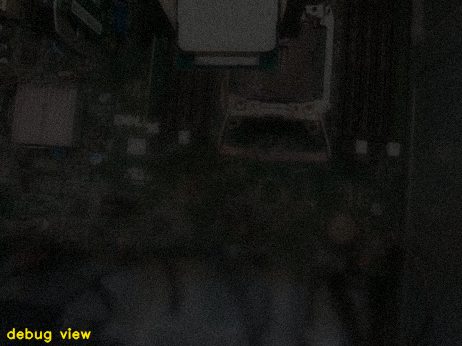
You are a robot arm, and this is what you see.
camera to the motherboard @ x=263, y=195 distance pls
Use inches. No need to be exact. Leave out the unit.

9

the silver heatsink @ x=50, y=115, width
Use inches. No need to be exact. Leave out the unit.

2

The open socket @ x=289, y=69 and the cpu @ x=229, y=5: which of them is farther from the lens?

open socket

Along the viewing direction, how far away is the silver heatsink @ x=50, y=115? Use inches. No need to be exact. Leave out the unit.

9

